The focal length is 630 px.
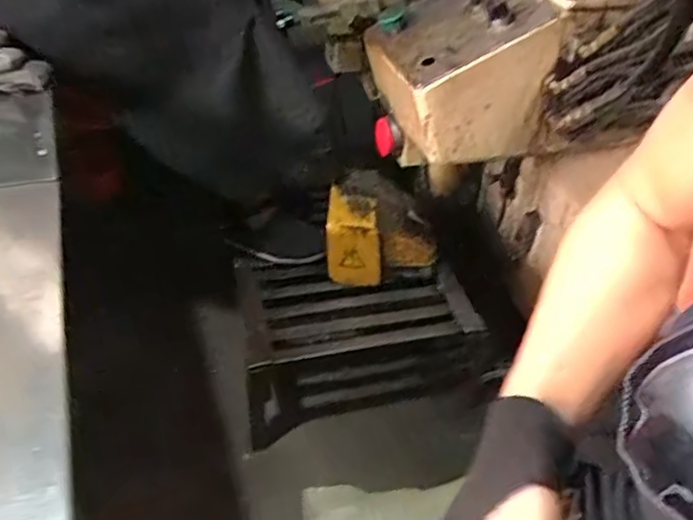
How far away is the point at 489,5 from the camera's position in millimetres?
900

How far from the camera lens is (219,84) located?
1.159 meters

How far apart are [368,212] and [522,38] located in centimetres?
49.5

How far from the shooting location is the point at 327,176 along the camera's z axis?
5.012ft

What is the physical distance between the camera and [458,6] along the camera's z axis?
0.930 m

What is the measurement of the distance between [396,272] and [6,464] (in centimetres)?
92.6

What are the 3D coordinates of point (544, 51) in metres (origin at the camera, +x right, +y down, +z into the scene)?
(0.270, -0.284, 0.855)

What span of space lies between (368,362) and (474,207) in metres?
0.433

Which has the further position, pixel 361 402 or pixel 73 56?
pixel 361 402

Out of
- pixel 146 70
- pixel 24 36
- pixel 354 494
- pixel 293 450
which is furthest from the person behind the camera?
pixel 293 450

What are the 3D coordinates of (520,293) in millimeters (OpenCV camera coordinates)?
(398, 76, 1435)

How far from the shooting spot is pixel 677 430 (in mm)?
303

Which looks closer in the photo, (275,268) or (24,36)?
(24,36)

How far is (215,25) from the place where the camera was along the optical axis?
1211mm

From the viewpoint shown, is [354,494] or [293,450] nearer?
[354,494]

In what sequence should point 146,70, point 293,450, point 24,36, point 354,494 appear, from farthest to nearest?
1. point 293,450
2. point 146,70
3. point 24,36
4. point 354,494

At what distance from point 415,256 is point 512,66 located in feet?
1.713

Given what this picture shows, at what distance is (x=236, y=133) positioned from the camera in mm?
1272

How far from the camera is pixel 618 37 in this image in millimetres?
764

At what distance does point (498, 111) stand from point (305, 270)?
588 mm

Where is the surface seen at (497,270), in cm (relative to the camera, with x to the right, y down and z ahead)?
(35.3, 2.5, 145.9)

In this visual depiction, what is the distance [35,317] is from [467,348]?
2.841 feet

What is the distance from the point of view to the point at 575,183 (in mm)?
1215
